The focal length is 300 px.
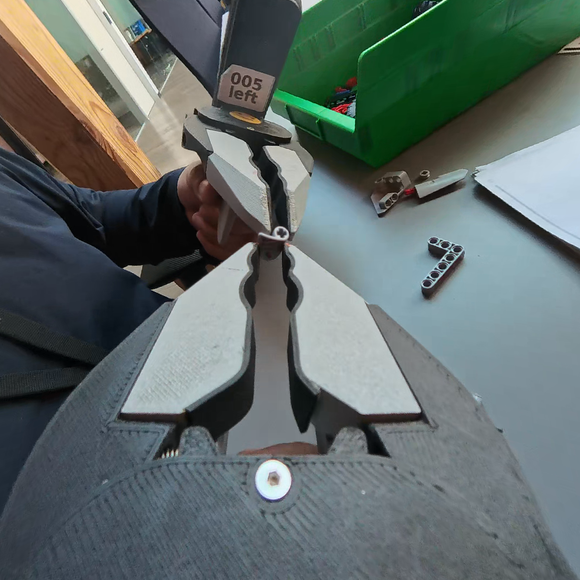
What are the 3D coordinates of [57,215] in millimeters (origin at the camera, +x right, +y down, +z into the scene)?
(-227, -73, 273)

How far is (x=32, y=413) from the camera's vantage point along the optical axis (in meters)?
0.182

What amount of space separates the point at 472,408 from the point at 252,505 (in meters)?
0.051

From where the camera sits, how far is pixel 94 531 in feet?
0.145

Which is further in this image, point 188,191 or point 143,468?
point 188,191

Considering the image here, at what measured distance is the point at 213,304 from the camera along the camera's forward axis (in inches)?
3.69

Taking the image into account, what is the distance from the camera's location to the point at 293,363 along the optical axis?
3.02 inches

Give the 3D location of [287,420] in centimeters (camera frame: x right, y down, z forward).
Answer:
(-0.3, 7.8, 18.4)

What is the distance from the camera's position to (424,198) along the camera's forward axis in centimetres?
24.6

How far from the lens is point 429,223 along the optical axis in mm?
231

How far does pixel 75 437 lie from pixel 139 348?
0.024 m

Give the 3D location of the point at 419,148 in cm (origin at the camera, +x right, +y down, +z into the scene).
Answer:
(12.1, -13.5, 28.4)

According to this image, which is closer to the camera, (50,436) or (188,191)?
(50,436)

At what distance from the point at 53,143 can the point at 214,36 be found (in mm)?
860

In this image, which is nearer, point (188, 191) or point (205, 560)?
point (205, 560)

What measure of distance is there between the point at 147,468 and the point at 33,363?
0.209m

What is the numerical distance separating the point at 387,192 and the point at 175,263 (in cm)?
33.8

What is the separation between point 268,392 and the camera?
19.9 centimetres

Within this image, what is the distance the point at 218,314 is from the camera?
0.295 feet

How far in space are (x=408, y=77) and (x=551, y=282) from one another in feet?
0.594

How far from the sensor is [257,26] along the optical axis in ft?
0.617
